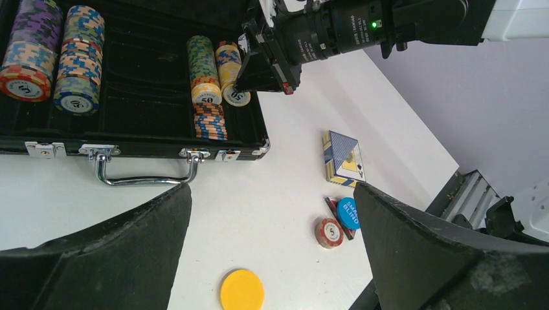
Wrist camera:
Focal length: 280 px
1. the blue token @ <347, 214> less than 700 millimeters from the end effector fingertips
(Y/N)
Y
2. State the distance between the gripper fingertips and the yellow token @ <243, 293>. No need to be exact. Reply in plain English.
That's about 204 millimeters.
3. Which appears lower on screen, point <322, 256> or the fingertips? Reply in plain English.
Point <322, 256> is lower in the picture.
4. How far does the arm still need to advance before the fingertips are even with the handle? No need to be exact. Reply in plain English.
Around 94 millimeters forward.
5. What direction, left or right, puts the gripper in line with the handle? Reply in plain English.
Left, no doubt.
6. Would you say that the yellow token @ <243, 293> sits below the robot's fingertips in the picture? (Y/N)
Y.
